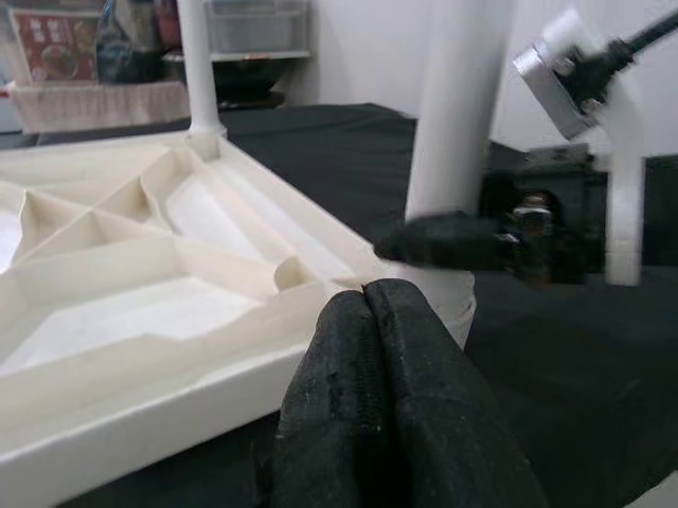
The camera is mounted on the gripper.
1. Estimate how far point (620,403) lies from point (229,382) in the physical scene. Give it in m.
0.203 meters
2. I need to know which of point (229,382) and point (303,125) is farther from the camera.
point (303,125)
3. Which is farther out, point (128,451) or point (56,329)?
point (56,329)
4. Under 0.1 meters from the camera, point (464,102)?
no
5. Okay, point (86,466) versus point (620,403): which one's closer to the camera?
point (86,466)
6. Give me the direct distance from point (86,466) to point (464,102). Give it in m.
0.206 meters
